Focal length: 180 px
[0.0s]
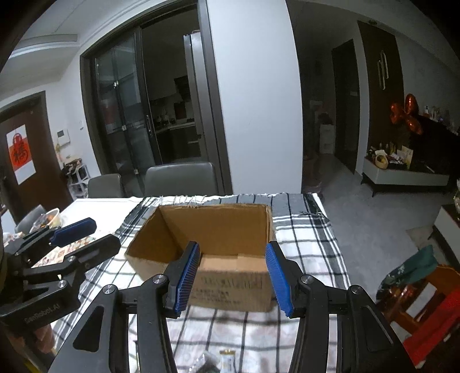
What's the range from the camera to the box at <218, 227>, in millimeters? 358 millimetres.
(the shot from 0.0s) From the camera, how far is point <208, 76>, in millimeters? 1076 millimetres.
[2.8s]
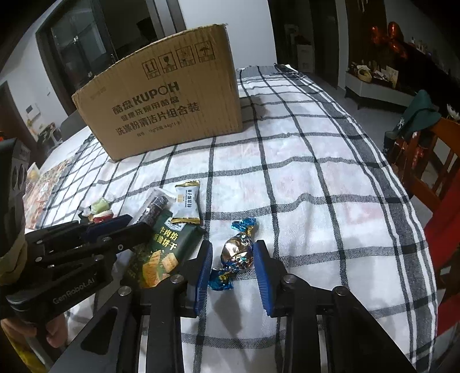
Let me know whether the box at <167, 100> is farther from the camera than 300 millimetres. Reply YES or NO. NO.
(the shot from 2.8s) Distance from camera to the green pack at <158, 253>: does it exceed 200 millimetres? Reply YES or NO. NO.
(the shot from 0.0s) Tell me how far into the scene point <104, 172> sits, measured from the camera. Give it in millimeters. 1712 millimetres.
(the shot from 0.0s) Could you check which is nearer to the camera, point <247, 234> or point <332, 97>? Point <247, 234>.
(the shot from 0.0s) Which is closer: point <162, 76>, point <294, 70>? Point <294, 70>.
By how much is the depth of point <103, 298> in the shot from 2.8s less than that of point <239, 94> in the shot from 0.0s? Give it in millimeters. 1016 millimetres.
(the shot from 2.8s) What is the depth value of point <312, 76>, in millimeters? 2349 millimetres.
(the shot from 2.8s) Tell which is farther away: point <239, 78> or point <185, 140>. Point <239, 78>.
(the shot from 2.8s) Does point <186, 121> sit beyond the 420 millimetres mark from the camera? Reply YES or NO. NO.
